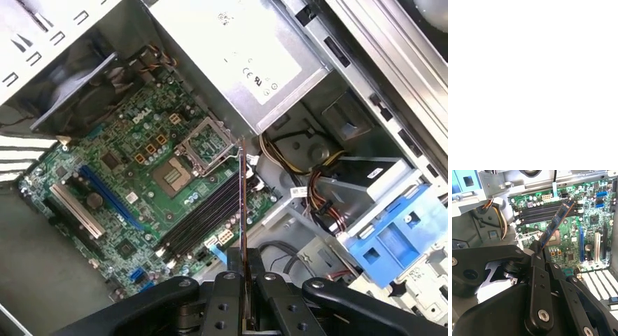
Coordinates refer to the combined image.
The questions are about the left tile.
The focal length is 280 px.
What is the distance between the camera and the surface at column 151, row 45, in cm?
Roughly 28.4cm.

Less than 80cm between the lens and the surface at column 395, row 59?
Yes.

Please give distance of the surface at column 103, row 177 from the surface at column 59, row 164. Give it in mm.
Roughly 59mm.

